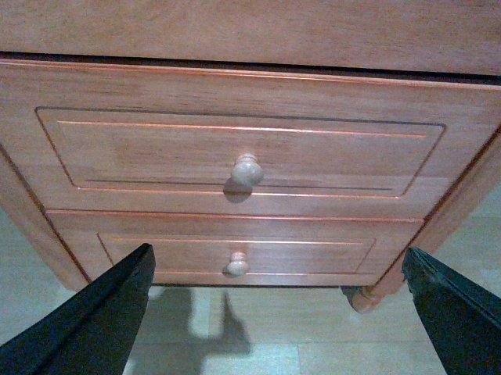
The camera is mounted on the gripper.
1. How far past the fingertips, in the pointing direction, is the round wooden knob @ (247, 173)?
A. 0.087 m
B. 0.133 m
B
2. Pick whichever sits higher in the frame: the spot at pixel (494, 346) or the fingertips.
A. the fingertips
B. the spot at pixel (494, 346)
A
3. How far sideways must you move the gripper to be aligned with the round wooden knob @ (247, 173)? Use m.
left: 0.011 m
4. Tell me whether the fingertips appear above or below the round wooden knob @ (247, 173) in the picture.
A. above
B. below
B
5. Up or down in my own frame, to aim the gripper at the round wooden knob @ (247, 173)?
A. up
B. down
B
